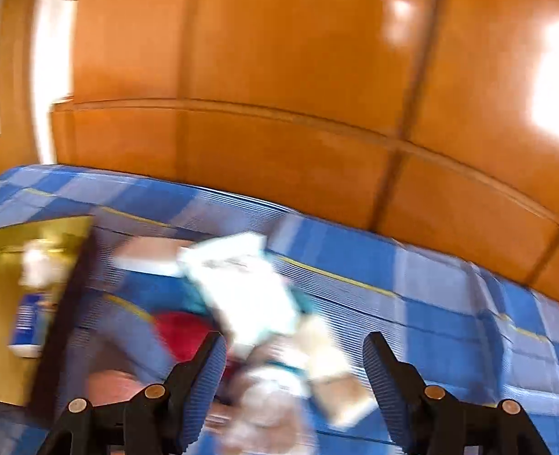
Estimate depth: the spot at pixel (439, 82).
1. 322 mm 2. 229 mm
1
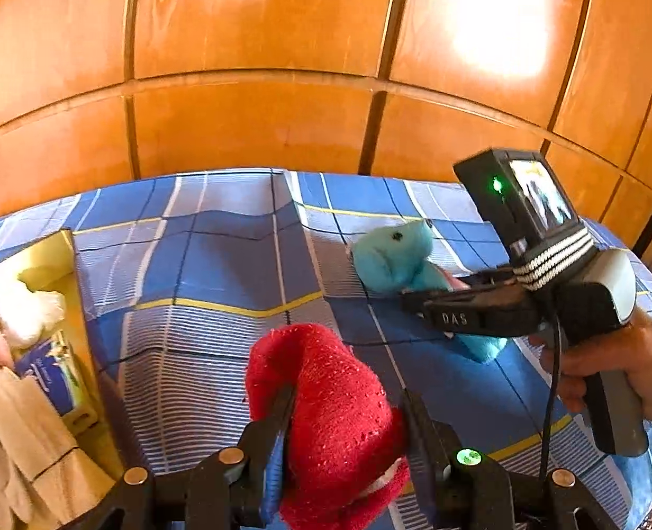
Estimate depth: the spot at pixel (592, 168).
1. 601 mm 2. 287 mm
1
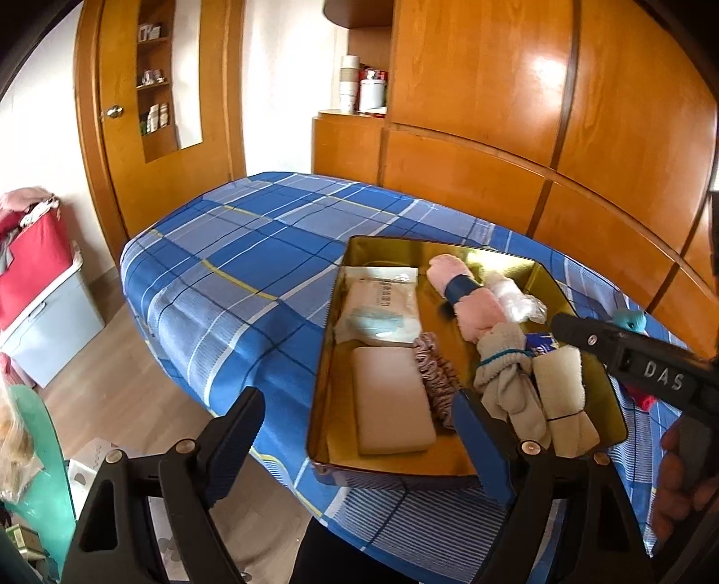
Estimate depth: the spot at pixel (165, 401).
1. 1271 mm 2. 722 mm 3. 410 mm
2
